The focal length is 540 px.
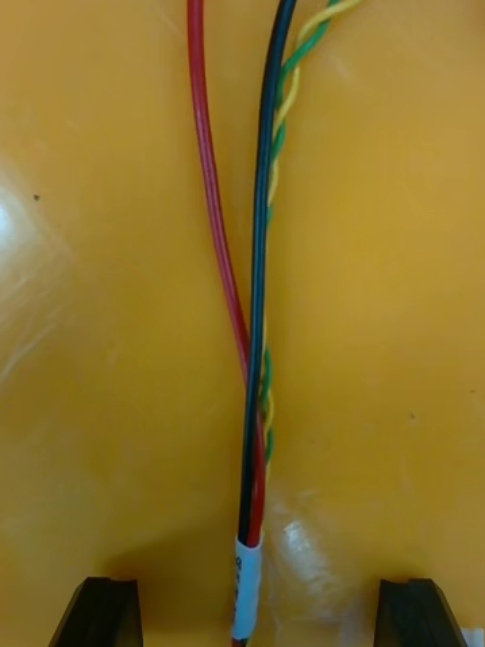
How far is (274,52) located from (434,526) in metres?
0.08

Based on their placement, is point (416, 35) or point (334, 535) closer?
point (416, 35)

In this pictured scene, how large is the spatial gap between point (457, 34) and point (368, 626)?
102 mm

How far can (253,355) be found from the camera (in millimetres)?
80

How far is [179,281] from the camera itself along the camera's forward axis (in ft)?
0.26

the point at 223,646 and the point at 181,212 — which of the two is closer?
the point at 181,212

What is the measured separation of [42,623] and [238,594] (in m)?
0.04

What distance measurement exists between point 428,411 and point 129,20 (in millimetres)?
70

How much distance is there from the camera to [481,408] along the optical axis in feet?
0.27

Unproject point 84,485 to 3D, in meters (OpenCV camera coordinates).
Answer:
(-0.028, 0.028, 0.094)

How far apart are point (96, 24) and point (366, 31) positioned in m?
0.03

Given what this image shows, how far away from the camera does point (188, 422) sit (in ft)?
0.29

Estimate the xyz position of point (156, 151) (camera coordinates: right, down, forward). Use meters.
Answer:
(-0.012, -0.023, 0.073)

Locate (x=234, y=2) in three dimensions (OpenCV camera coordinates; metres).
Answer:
(-0.001, -0.039, 0.066)

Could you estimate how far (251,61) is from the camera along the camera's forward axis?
0.07m

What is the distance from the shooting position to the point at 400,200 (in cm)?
7.3

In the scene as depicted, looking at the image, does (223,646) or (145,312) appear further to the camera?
(223,646)

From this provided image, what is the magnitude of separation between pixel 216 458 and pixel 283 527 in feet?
0.06

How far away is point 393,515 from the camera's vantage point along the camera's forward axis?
0.09 meters

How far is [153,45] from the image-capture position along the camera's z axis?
0.07m

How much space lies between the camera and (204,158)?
72mm
